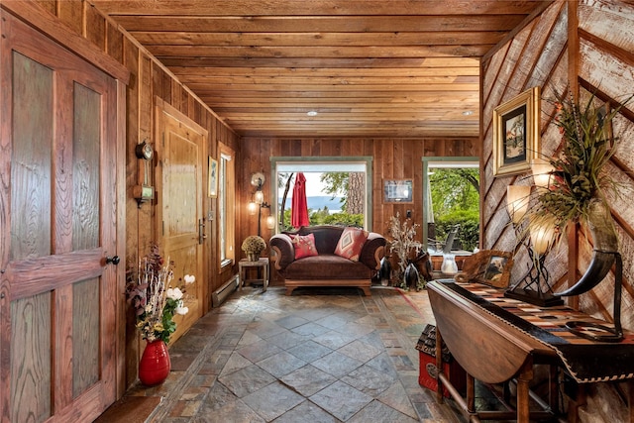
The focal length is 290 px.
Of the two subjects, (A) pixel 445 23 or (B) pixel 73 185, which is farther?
(A) pixel 445 23

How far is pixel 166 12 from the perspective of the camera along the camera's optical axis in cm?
172

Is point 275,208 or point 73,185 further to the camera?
point 275,208

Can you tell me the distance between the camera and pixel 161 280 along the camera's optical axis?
6.77ft

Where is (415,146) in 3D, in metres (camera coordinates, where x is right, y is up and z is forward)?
(1.63, 1.08, 4.82)

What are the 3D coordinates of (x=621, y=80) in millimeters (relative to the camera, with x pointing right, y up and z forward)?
(1243, 534, 1190)

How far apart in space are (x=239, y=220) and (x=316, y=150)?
5.59 feet

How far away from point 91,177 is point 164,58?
3.95 feet

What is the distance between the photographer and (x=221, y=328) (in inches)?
113

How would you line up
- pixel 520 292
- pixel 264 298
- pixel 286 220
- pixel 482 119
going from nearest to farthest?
pixel 520 292 → pixel 482 119 → pixel 264 298 → pixel 286 220

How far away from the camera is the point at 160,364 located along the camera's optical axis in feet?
6.44

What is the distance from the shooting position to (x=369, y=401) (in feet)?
5.84

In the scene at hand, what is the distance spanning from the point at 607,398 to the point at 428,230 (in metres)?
4.04

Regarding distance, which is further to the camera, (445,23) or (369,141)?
(369,141)

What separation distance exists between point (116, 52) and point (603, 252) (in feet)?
8.97

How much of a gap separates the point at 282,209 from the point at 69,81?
391 cm

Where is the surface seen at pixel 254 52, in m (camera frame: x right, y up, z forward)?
(-0.47, 1.19, 2.18)

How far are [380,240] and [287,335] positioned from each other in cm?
194

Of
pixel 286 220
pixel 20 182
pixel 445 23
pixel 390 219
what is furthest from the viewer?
pixel 286 220

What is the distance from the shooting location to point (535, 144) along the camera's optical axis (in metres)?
1.59

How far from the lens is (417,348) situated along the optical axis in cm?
197

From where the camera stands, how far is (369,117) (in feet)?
12.3

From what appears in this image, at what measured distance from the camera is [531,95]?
1605mm
